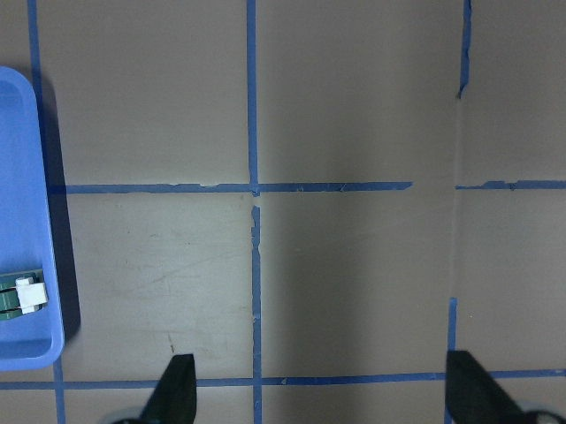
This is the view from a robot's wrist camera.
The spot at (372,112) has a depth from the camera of 47.1 cm.
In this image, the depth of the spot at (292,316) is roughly 49.6 cm.
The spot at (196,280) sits 48.6 cm from the camera.
